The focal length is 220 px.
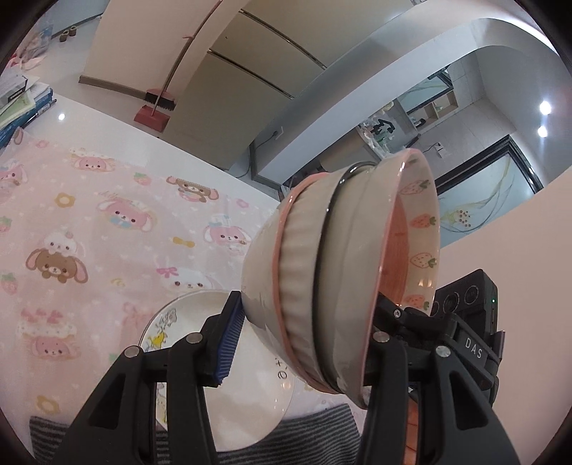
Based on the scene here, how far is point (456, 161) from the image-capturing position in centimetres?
149.0

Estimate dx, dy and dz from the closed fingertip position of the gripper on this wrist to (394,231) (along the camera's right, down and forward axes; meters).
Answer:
(0.080, -0.040, 0.015)

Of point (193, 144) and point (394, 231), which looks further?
point (193, 144)

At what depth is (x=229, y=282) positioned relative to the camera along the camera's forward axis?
0.32 metres

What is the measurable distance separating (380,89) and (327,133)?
472 millimetres

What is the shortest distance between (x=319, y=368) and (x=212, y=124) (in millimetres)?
1268

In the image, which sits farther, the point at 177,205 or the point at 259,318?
the point at 177,205

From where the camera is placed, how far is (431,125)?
64.46 inches

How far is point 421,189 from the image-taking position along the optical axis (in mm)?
116

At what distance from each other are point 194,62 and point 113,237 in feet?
4.05

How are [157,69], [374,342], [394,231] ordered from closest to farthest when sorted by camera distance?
[374,342], [394,231], [157,69]

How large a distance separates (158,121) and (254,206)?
48.25 inches

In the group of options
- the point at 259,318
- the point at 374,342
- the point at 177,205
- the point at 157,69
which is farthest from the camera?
the point at 157,69

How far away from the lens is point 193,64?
2.903 feet

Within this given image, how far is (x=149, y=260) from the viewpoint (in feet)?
0.81

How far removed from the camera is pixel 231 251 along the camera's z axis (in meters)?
0.35

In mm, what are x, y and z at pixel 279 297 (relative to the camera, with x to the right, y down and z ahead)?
(-2, 22, 82)

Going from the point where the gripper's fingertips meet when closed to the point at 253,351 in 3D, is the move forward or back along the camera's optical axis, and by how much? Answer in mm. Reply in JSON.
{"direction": "forward", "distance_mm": 144}

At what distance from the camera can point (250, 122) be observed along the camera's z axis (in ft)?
3.58

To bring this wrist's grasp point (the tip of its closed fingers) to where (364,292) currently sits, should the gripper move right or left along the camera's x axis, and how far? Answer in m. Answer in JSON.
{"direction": "right", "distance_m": 0.023}

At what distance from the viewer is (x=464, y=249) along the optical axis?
53.3 centimetres

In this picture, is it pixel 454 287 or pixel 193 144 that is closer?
pixel 454 287

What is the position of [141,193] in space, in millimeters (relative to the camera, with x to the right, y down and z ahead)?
(-215, -67, 273)

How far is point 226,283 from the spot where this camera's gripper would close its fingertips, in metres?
0.21

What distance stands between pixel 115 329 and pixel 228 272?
19.0 cm

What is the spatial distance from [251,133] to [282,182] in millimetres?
605

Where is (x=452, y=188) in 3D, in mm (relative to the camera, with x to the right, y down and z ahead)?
(1553, -463, 1566)
